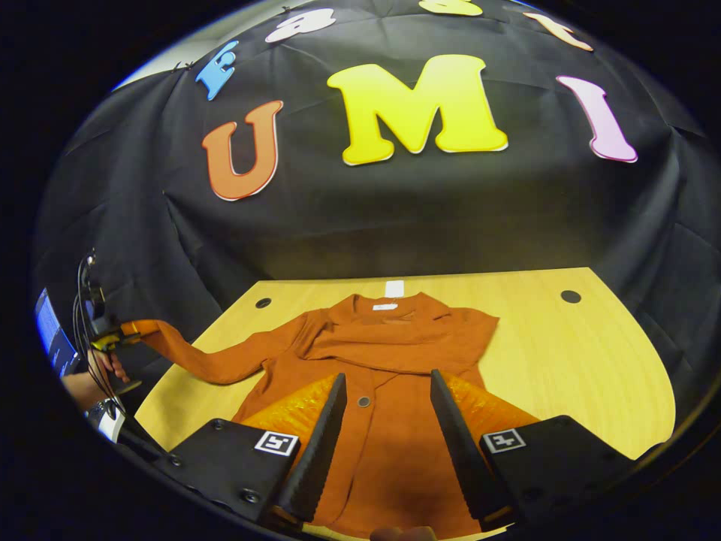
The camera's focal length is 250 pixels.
Input: How far back from the rust-orange garment near (x=387, y=376) is pixel (x=246, y=220) along the optical axis in centimetres? No need to be exact. Reply in plain English.
Output: Roughly 28cm farther from the camera.
Input: How far back from the wooden table near (x=582, y=353) is pixel (x=450, y=315) along the optical axis in centimetres? No need to be exact. Reply in plain English.
Output: Roughly 20cm farther from the camera.
Input: How far back from pixel (x=212, y=406) is pixel (x=230, y=221) along the optical axis in centimetres? No need to be exact. Reply in plain English.
Output: Roughly 32cm farther from the camera.
Input: How far back from pixel (x=544, y=282) is pixel (x=313, y=279) along the optical axis in centimetres? No need to be exact. Reply in plain English.
Output: Roughly 30cm farther from the camera.
Input: Please report the distance between the lens and pixel (x=416, y=285). (in centimetres) No need to be exact. Reply in plain English.
Output: The depth is 64cm.
Input: For the log: distance between pixel (x=313, y=279) and pixel (x=246, y=220) in centimetres? No need to be exact. Reply in plain English.
Output: Approximately 31cm.
